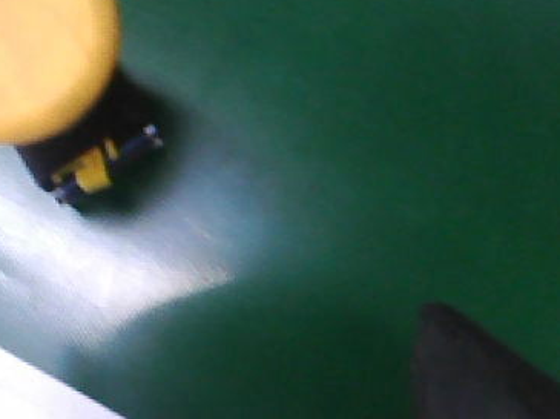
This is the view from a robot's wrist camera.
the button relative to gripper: Left: 0.029 m / up: 0.050 m / forward: 0.015 m
